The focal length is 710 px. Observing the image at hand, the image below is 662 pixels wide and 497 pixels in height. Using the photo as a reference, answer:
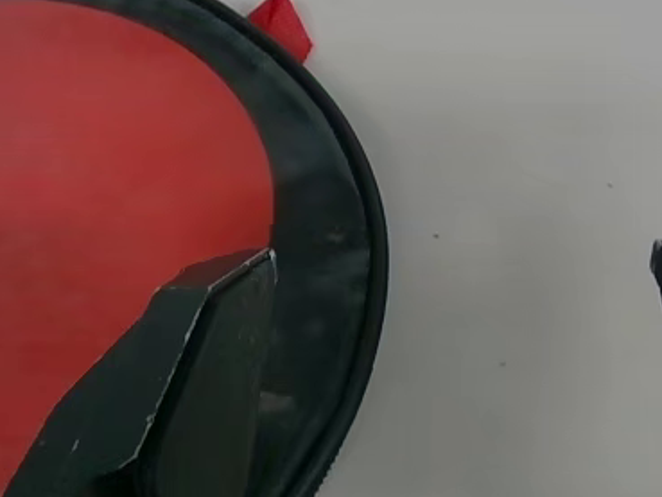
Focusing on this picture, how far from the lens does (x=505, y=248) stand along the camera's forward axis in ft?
0.575

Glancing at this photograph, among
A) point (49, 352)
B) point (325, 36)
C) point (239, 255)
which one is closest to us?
point (239, 255)

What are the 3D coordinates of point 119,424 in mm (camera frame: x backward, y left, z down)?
(-66, 19, 16)

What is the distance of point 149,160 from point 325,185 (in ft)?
0.138

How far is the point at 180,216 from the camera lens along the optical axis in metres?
0.163

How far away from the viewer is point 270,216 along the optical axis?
0.171m

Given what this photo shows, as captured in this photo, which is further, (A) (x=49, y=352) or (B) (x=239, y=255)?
(A) (x=49, y=352)

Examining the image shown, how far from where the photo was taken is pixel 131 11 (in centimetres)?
19.5

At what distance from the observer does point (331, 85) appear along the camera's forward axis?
20.3 cm

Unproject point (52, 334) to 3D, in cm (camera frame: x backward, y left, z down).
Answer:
(-15.4, 5.8, 1.8)

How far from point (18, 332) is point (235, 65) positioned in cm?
8.5

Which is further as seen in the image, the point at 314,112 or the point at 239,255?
the point at 314,112

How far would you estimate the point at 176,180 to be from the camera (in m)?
0.169

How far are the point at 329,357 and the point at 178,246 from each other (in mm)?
41

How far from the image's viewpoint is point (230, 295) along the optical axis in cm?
8.3

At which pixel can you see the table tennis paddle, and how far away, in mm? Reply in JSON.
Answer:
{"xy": [17, 252], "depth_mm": 160}

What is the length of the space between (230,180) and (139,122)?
0.090ft

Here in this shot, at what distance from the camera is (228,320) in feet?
0.267
